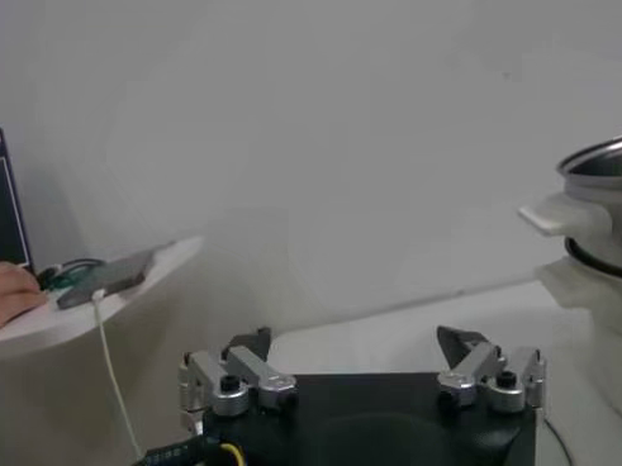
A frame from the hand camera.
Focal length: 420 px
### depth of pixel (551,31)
58.1 cm.

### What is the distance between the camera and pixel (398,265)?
69.6 cm.

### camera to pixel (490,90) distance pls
61.3 cm.

